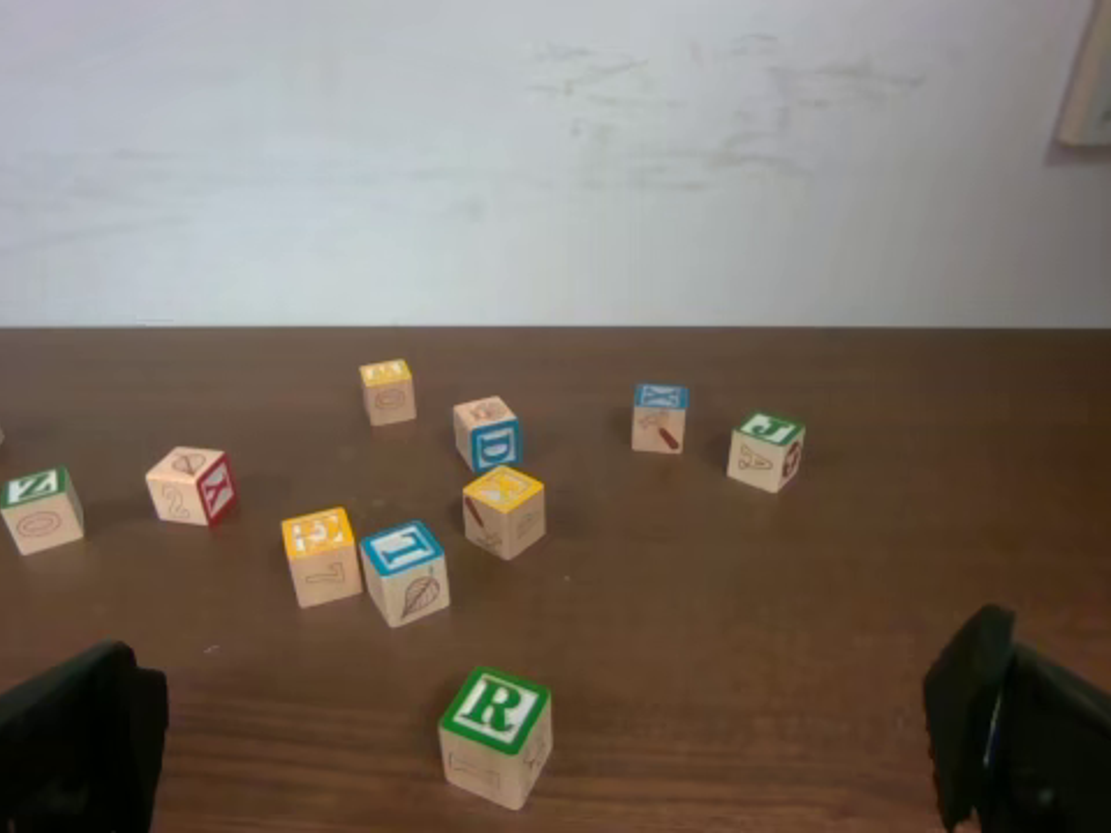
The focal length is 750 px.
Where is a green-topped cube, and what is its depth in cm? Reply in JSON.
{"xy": [496, 730], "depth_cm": 25.2}
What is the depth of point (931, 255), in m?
0.573
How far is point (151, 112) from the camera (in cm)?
56.5
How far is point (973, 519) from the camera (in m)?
0.388
